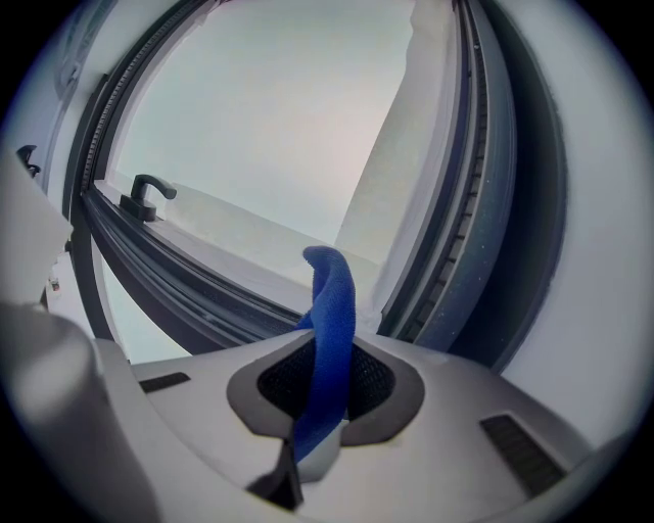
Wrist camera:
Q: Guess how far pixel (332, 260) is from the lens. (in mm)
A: 104 millimetres
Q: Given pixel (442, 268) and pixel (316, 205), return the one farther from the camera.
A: Pixel (316, 205)
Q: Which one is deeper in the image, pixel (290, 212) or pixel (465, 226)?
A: Pixel (290, 212)
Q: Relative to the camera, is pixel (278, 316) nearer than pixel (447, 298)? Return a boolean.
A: False
